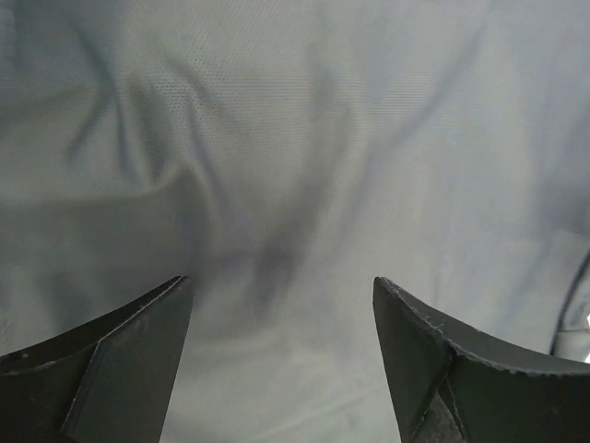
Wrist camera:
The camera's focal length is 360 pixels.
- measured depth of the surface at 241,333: 179 millimeters
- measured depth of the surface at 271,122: 149 millimeters
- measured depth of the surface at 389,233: 204 millimeters
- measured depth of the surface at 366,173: 182 millimeters
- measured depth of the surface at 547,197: 272 millimeters
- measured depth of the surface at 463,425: 69 millimeters
